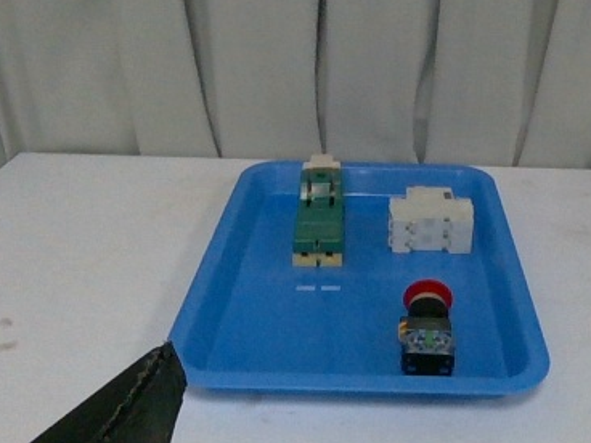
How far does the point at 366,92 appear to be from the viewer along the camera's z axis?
2.282ft

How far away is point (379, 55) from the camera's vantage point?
2.199 ft

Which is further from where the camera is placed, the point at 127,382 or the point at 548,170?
the point at 548,170

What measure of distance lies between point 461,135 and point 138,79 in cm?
35.9

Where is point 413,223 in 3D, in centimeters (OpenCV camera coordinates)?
(10.6, 0.2, 56.6)

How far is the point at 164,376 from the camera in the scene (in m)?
0.096

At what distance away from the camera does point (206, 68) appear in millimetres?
716

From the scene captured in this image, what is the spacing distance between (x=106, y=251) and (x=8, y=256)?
0.087 metres

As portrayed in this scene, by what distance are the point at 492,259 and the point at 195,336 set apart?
0.258 m

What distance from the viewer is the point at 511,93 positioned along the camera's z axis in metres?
0.666

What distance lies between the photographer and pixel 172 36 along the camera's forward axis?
68.5 cm

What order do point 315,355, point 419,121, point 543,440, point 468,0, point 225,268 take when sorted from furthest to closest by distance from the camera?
point 419,121
point 468,0
point 225,268
point 315,355
point 543,440

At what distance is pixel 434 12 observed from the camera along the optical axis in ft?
2.091

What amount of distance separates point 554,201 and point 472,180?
3.84 inches

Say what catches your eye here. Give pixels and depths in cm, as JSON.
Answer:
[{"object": "green-and-cream block", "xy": [320, 217], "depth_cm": 58.6}, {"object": "button", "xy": [424, 325], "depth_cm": 44.8}, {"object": "blue tray", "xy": [264, 328], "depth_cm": 50.8}, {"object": "white block", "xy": [431, 220], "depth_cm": 56.4}]

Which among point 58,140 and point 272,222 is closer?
point 272,222

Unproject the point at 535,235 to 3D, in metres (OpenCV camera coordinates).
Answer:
(0.234, 0.013, 0.604)

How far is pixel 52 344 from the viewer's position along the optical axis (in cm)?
51.1
